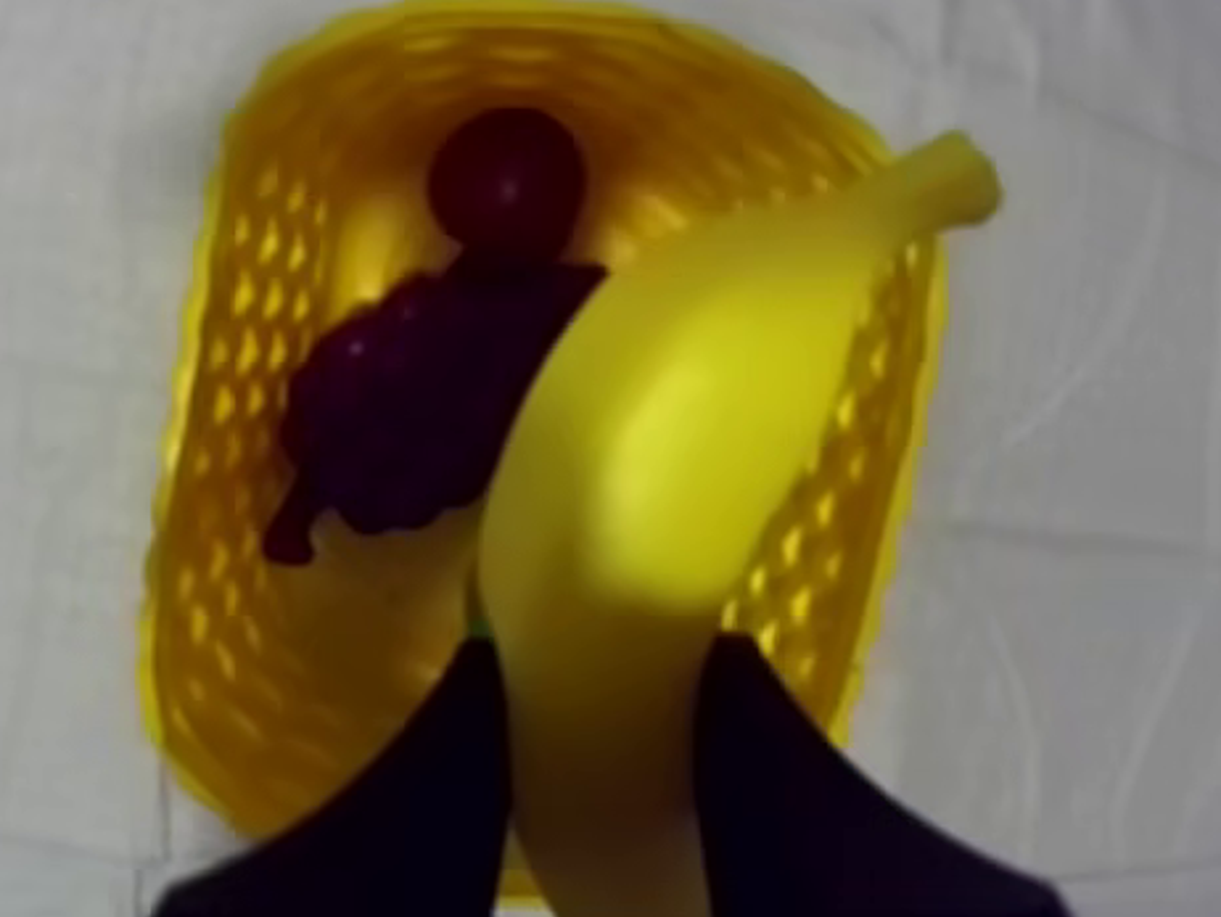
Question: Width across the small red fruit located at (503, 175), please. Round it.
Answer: That'd be about 4 cm.

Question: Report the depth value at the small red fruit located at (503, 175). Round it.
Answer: That's 27 cm.

